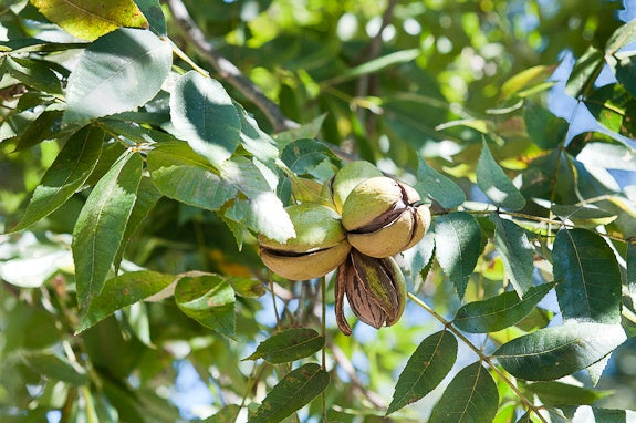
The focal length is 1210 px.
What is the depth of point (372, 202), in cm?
62.5
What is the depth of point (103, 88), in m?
0.584
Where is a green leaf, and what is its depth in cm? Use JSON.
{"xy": [104, 225], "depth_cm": 59.6}
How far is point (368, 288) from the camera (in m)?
0.641
